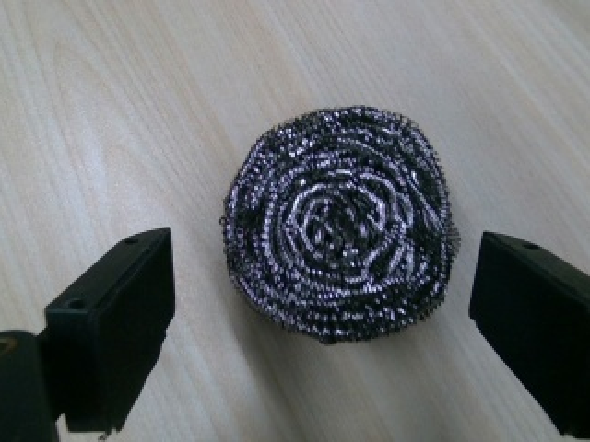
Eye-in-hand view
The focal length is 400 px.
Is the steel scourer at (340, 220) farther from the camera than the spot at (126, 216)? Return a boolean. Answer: false
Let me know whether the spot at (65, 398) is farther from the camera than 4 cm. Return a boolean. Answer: true
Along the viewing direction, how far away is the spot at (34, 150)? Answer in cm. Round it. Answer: Its depth is about 14 cm.
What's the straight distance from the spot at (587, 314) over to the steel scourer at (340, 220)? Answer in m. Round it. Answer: That's roughly 0.05 m.
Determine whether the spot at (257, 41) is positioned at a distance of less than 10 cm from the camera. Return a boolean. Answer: false
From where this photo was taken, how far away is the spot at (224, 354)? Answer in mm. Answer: Close to 128 mm.
